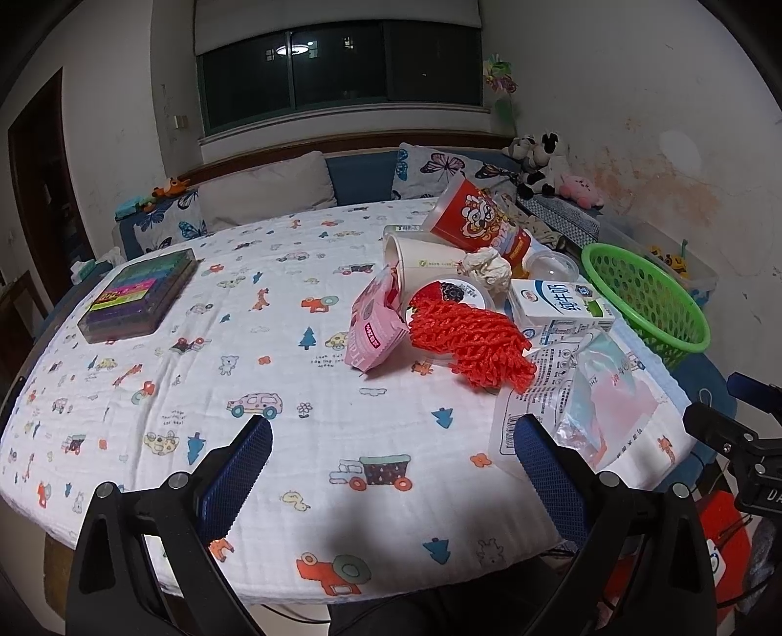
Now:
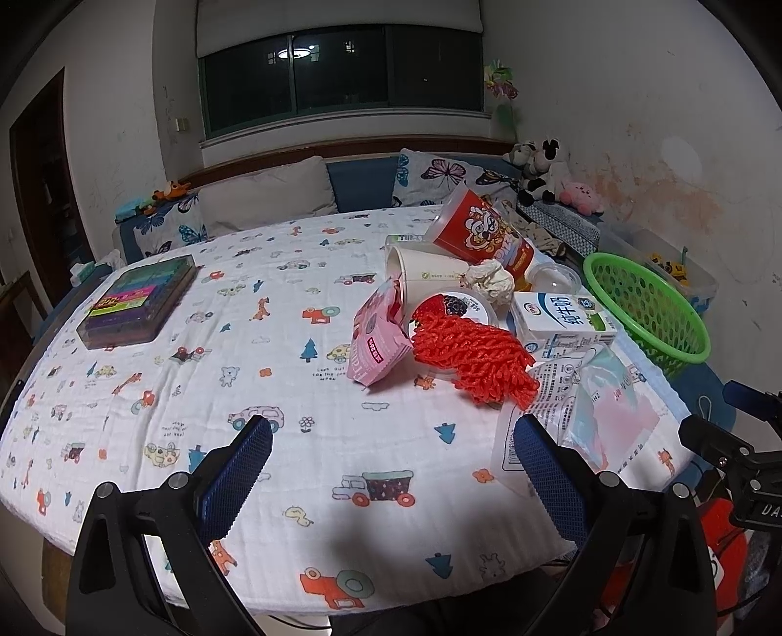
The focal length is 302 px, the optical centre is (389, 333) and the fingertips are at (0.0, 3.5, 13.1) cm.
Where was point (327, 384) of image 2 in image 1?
[325, 371]
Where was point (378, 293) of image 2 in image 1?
[375, 281]
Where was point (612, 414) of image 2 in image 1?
[610, 398]
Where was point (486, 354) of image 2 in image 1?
[482, 337]
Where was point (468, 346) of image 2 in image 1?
[465, 329]
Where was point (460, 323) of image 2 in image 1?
[456, 308]
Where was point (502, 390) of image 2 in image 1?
[498, 373]
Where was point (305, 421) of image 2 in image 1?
[303, 407]
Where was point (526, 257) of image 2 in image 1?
[523, 244]
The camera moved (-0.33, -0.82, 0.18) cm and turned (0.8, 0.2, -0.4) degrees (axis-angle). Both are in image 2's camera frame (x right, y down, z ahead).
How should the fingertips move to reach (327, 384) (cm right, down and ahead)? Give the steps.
Match in image 1: (325, 371)
Lens distortion: small
Without the rotation = (325, 371) rotated by (-0.8, -0.2, 0.4) degrees = (323, 375)
Disparity in y = 375 - 384 = -9 px, too small to triangulate
Depth by eye: about 26.1 cm
Right of the camera: about -5.6 cm
Down from the camera: about 4.6 cm
From the fingertips = (right, down, depth) - fingertips = (-5.6, 4.6, 26.1) - (0.0, 3.5, 13.1) = (-5.6, 1.1, 13.0) cm
Would closing now pinch that exact spot? no
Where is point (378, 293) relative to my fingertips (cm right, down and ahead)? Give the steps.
Match in image 1: (375, 281)
Lens distortion: small
Without the rotation = (375, 281) rotated by (-0.8, -0.2, 0.4) degrees = (374, 285)
Disparity in y = 285 - 293 = -8 px, too small to triangulate
Depth by eye: about 28.3 cm
Right of the camera = (x - centre x) * depth / focal length = (378 - 389) * 28.3 / 302 = -1.0 cm
Down from the camera = (y - centre y) * depth / focal length = (293 - 333) * 28.3 / 302 = -3.7 cm
From the fingertips = (right, down, depth) - fingertips = (-1.0, -3.7, 28.3) - (0.0, 3.5, 13.1) = (-1.0, -7.2, 15.2) cm
Would closing now pinch that exact spot? no
